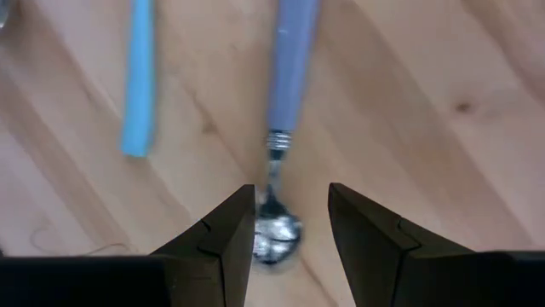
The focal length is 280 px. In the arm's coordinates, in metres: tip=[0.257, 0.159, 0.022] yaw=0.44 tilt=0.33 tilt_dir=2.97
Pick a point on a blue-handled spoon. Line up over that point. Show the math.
Blue-handled spoon: at (139, 77)
Spot straight below the gripper: (309, 181)
Offset right in the picture ≈ -0.085 m
Offset up in the picture ≈ 0.051 m
Picture right, in the arm's axes = (cos(yaw), sin(yaw)) = (cos(0.44), sin(0.44)) = (0.905, 0.426)
Picture up, in the arm's axes = (-sin(yaw), cos(yaw)) = (-0.426, 0.905)
Move = offset right × picture right + offset up × picture up = -0.085 × (0.905, 0.426) + 0.051 × (-0.426, 0.905) = (-0.099, 0.010) m
New position = tip + move = (0.257, 0.159) + (-0.099, 0.010) = (0.158, 0.169) m
Distance to move = √((-0.099)² + 0.010²) = 0.100 m
Lined up before moving (within 0.02 m)? 0.100 ≥ 0.02, so no
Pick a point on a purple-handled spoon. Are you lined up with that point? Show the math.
Purple-handled spoon: at (289, 69)
Spot straight below the gripper: (309, 181)
Offset right in the picture ≈ -0.008 m
Offset up in the picture ≈ 0.053 m
Picture right, in the arm's axes = (cos(yaw), sin(yaw)) = (cos(0.44), sin(0.44)) = (0.905, 0.426)
Picture up, in the arm's axes = (-sin(yaw), cos(yaw)) = (-0.426, 0.905)
Move = offset right × picture right + offset up × picture up = -0.008 × (0.905, 0.426) + 0.053 × (-0.426, 0.905) = (-0.030, 0.045) m
New position = tip + move = (0.257, 0.159) + (-0.030, 0.045) = (0.227, 0.204) m
Distance to move = √((-0.030)² + 0.045²) = 0.054 m
Lined up (within 0.02 m)? 0.054 ≥ 0.02, so no
